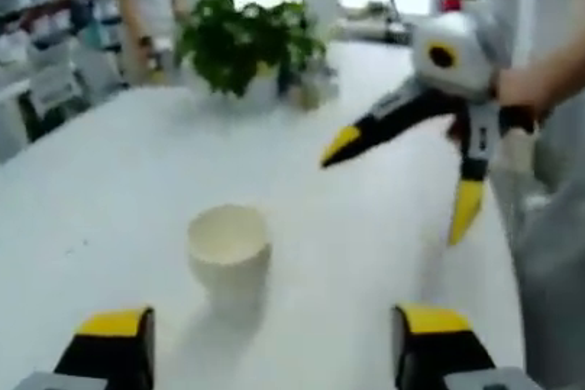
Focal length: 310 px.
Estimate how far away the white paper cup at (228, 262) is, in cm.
25.0
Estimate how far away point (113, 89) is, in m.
2.024
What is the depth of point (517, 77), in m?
0.213
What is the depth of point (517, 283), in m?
0.281
